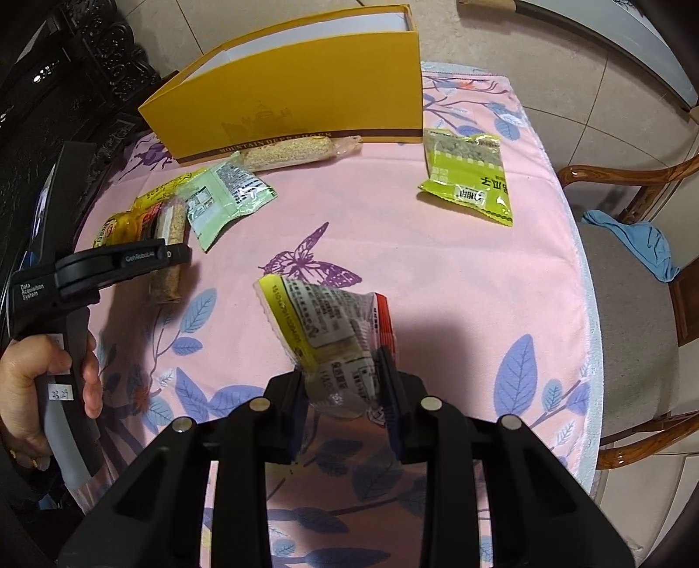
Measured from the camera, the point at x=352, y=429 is 14 centimeters away.
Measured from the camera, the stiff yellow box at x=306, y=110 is 21 centimeters away.
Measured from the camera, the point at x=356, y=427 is 14 centimeters away.
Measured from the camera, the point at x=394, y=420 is 8 centimeters away.
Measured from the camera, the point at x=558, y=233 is 16 centimeters away.
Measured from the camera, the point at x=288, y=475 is 13 centimeters away.
